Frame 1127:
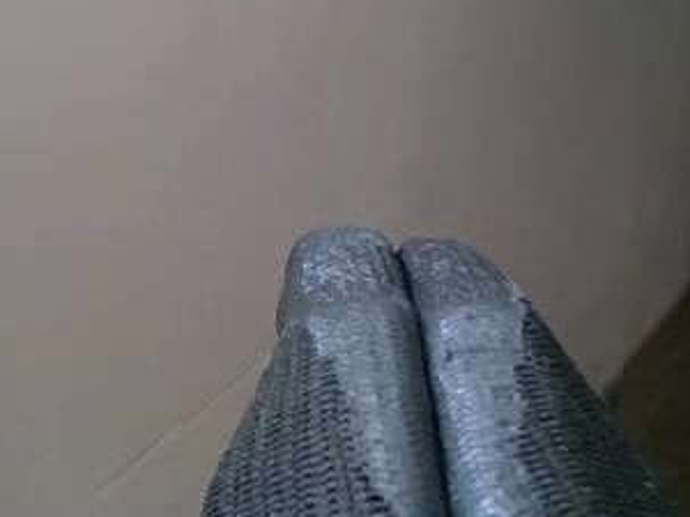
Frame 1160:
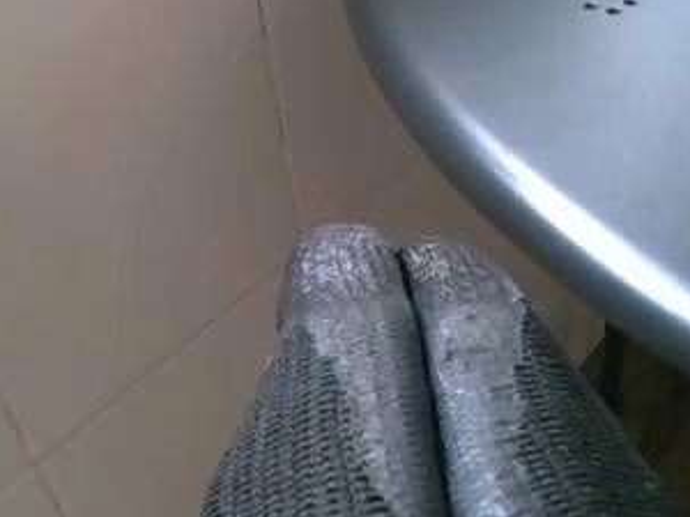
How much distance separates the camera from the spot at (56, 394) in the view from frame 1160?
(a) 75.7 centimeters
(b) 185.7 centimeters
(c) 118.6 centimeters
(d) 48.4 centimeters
(d) 48.4 centimeters
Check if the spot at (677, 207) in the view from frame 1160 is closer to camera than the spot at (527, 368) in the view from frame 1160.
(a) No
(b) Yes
(a) No
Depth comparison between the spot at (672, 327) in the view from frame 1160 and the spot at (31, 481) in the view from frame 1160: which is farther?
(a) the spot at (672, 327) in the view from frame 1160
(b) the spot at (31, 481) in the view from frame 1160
(b) the spot at (31, 481) in the view from frame 1160
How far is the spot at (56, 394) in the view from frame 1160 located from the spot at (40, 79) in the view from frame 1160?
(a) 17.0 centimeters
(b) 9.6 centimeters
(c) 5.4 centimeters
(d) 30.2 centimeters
(a) 17.0 centimeters
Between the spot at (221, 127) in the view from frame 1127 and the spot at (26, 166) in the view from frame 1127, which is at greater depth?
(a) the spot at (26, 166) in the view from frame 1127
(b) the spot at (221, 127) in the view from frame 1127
(b) the spot at (221, 127) in the view from frame 1127
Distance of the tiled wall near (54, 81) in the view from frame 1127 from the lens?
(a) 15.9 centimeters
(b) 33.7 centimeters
(b) 33.7 centimeters
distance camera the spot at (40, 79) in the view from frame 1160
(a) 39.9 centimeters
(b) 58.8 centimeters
(a) 39.9 centimeters
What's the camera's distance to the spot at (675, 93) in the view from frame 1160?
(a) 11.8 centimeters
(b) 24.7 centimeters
(b) 24.7 centimeters
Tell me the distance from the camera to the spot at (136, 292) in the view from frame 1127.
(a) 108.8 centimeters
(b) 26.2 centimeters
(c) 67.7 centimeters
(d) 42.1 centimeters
(d) 42.1 centimeters
